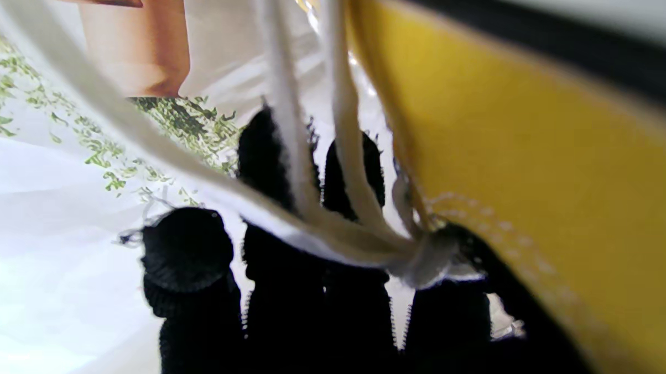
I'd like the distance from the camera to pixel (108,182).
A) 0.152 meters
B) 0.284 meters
B
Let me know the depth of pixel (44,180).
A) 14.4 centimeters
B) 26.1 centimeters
B
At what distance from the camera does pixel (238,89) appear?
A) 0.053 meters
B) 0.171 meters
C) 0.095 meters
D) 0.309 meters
D
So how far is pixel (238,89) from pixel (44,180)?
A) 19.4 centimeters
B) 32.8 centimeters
A
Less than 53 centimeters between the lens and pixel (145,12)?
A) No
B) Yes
B
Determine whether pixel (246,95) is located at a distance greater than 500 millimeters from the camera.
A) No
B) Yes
A
